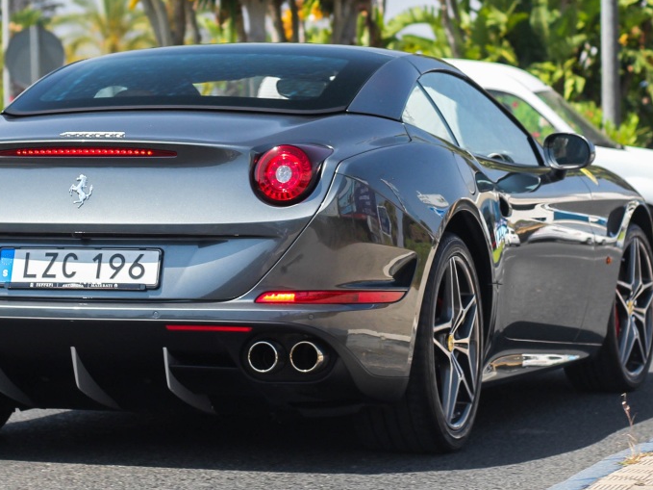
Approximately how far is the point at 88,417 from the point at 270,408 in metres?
1.51

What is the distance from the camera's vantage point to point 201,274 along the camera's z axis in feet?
16.5

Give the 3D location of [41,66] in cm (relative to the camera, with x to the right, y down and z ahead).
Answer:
(-331, -207, 1995)

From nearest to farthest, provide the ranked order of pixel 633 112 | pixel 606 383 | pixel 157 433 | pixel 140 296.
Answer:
pixel 140 296 < pixel 157 433 < pixel 606 383 < pixel 633 112

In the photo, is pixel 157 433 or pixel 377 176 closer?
pixel 377 176

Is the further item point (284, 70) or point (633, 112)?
point (633, 112)

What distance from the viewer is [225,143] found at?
16.7ft

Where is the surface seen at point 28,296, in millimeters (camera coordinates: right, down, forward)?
(-892, 155, 5129)

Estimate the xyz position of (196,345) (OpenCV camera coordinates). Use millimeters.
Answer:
(-380, 293, 5036)

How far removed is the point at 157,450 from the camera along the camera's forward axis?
19.0ft

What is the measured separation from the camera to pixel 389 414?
555 cm

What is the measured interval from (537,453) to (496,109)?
1.63 meters

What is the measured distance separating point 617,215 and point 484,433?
4.82ft

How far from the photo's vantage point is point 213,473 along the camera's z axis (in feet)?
17.6

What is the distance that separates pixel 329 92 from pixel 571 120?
29.4 feet

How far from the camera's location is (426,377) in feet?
17.9

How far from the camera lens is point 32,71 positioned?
1978 cm

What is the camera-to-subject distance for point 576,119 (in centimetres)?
1453

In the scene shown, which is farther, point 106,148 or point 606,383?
point 606,383

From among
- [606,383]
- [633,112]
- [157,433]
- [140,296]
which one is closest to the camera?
[140,296]

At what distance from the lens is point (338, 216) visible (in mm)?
5062

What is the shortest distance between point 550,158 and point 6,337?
102 inches

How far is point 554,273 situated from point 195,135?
2000 mm
